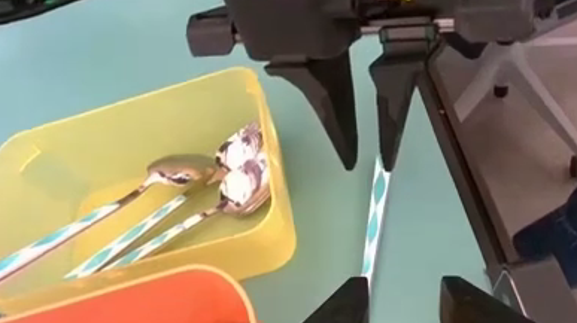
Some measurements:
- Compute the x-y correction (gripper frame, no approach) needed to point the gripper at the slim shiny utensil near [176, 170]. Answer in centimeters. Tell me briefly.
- It's 13.7cm to the left and 3.2cm down.
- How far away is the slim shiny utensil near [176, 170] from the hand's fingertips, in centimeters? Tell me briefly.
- 26.9cm.
